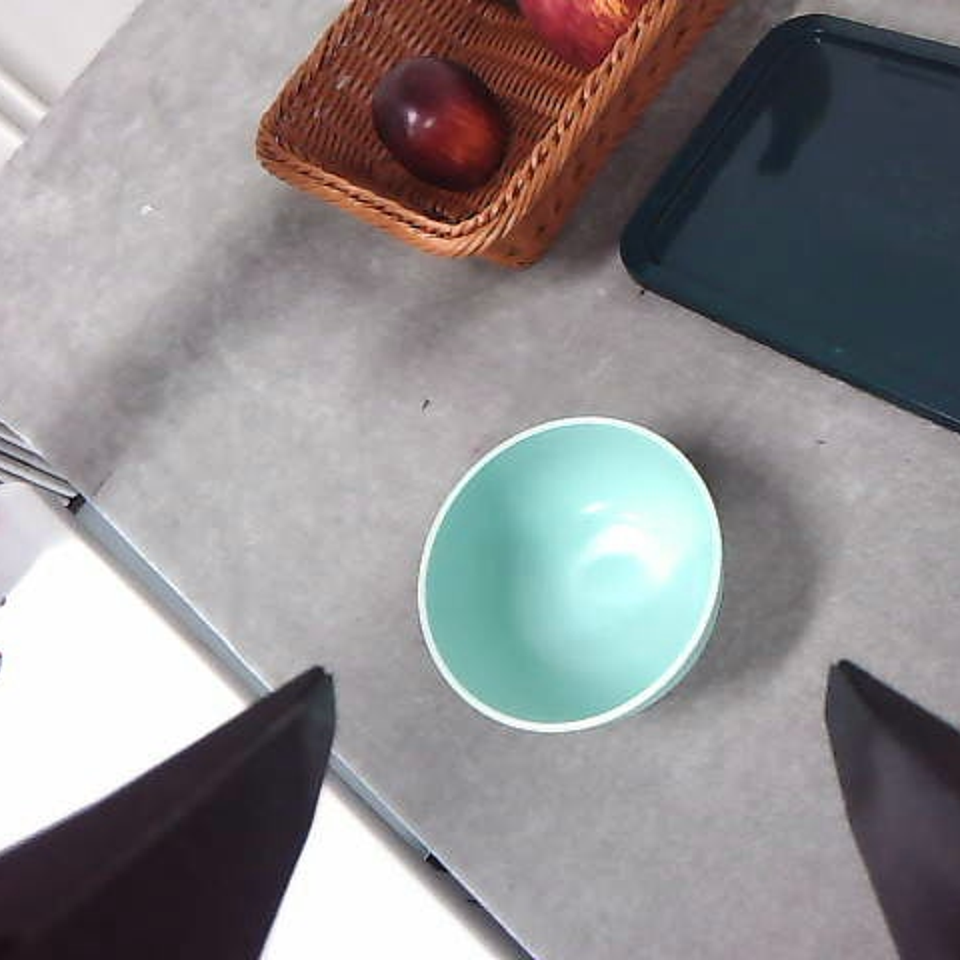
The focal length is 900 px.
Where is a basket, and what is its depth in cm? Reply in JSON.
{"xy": [571, 115], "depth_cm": 40.4}
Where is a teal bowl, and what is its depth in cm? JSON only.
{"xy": [575, 551], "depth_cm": 39.0}
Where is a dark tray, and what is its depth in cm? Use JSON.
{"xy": [957, 229], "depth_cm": 38.0}
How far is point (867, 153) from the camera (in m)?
0.410
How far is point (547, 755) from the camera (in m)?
0.363
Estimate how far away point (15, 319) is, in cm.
61.1
